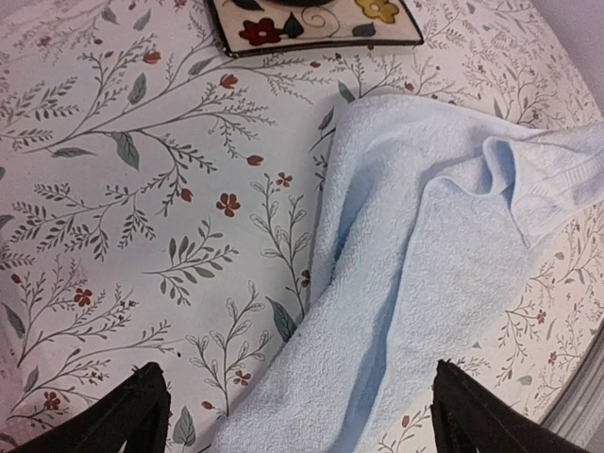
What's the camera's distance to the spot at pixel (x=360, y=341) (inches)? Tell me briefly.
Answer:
9.0 inches, roughly.
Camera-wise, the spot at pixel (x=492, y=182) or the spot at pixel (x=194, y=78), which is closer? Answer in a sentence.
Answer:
The spot at pixel (x=194, y=78) is closest.
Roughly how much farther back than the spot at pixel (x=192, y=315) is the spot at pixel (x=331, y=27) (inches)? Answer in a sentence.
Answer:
I'd say 2.3 inches.
